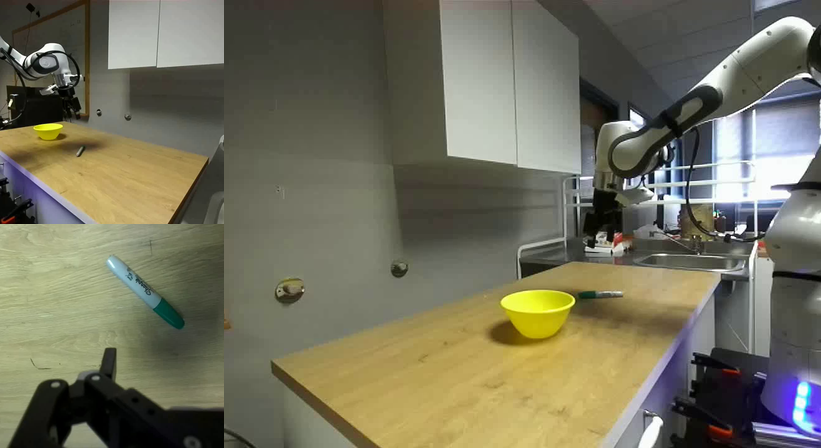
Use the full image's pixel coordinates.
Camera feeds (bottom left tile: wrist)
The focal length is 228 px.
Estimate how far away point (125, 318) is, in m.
0.341
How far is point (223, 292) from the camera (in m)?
0.304
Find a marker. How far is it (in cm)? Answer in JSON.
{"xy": [145, 292], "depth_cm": 29.9}
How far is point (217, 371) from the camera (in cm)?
38.3
